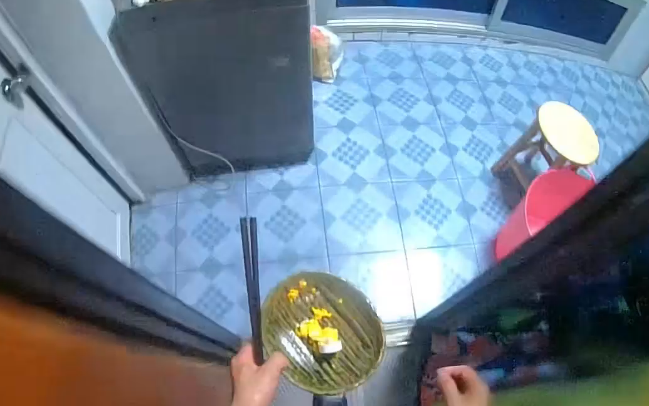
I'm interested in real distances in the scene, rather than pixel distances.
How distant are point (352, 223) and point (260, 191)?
398mm

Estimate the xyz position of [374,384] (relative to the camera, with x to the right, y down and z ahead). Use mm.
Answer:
(187, 643, 1274)

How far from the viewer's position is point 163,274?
1.393 metres

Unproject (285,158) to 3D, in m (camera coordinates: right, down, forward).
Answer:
(-0.161, -0.191, 1.619)

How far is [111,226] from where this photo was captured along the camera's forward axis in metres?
1.390

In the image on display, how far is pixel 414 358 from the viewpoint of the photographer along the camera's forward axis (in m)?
1.271

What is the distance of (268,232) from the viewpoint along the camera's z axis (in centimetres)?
152.7

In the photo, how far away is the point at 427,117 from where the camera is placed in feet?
5.762

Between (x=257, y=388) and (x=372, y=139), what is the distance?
4.539 feet

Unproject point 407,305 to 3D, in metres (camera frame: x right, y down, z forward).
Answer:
(0.313, 0.375, 1.394)

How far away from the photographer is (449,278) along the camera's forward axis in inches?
57.44

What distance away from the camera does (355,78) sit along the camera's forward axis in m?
1.818

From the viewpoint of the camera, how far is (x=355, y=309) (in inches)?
20.17

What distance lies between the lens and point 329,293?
0.522m
